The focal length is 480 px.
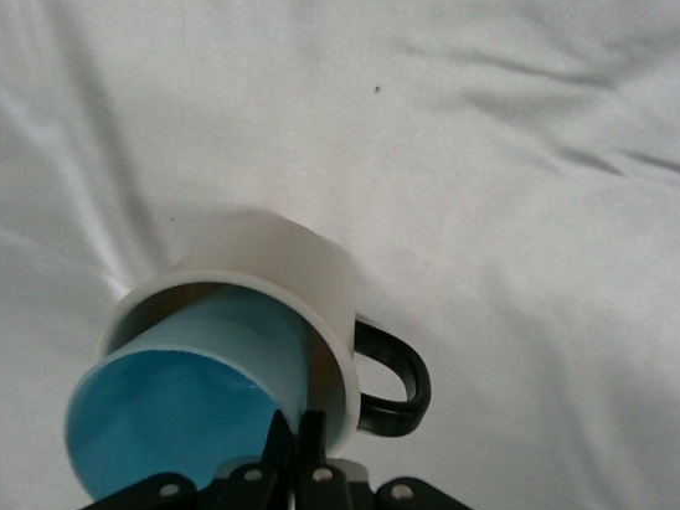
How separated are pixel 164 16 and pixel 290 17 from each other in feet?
0.19

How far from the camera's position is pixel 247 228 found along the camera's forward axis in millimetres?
223

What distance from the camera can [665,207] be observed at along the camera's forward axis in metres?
0.24

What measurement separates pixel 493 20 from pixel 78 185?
0.22m

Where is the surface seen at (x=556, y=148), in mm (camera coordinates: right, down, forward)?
(106, -52, 239)

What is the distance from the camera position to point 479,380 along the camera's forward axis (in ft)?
0.85

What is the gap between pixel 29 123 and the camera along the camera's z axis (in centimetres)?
23.2

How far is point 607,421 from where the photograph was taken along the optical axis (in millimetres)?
266

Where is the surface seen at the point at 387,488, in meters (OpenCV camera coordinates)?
(0.011, 0.054, 0.110)

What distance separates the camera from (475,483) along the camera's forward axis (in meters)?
0.27

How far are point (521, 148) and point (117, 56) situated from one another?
0.654ft

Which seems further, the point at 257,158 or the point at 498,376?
the point at 498,376

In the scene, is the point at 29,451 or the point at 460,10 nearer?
the point at 460,10

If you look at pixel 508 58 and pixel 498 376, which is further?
pixel 498 376

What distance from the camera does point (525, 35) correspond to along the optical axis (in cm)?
22.9

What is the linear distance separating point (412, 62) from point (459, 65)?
22 millimetres

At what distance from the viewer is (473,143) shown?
9.36 inches

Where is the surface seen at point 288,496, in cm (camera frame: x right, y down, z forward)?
(-1.4, 6.6, 12.9)

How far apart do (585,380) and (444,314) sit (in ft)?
0.29

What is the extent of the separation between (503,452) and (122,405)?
8.12 inches

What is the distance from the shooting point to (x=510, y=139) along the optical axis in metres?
0.24
